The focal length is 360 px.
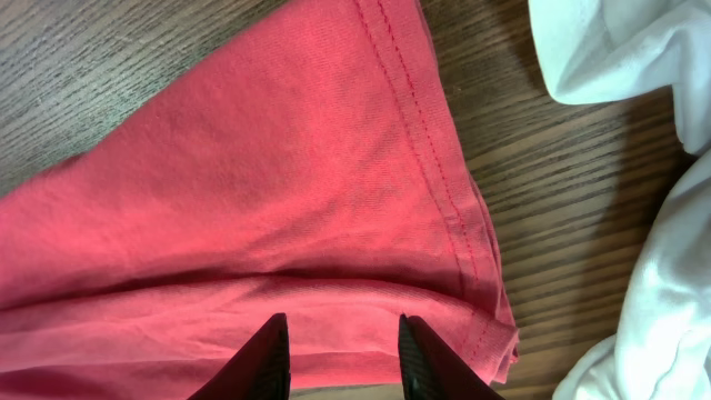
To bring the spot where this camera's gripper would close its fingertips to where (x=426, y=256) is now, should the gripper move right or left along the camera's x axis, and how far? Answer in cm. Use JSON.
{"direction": "right", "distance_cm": 3.0}

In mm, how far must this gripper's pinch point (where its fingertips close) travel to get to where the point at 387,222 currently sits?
57

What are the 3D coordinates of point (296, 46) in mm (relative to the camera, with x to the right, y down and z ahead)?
(-19, -52, 122)

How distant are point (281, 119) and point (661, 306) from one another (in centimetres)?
15.5

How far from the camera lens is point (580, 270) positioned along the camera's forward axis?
150 millimetres

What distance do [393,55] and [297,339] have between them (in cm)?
13.8

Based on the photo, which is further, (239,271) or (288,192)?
(239,271)

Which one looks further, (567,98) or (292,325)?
(292,325)

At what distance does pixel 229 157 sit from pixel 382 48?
0.240 feet

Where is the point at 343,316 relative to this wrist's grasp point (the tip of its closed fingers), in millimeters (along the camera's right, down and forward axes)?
(-4, 20, 73)

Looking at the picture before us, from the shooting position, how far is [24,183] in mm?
169

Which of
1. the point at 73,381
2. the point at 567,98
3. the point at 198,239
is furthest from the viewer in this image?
the point at 73,381

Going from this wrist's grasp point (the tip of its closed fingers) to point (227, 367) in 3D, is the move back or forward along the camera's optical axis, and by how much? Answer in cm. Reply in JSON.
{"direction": "back", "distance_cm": 3.0}

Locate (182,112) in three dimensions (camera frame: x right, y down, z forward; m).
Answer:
(-0.066, -0.033, 0.139)

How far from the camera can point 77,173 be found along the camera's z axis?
0.520ft

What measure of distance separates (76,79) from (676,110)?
8.60 inches

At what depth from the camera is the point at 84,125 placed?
0.154 metres

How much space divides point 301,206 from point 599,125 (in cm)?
11.4

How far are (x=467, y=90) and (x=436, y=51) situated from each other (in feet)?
0.057

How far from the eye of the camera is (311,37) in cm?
11.9

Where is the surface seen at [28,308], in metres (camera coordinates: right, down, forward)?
(-0.187, 0.063, 0.206)

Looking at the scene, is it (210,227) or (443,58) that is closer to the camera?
(443,58)

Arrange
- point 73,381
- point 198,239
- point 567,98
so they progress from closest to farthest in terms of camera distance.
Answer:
1. point 567,98
2. point 198,239
3. point 73,381

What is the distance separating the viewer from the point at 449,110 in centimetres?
12.9

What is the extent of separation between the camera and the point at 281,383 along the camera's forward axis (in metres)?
0.084

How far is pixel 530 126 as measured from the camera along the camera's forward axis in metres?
0.128

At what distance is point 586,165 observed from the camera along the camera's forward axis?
0.431 ft
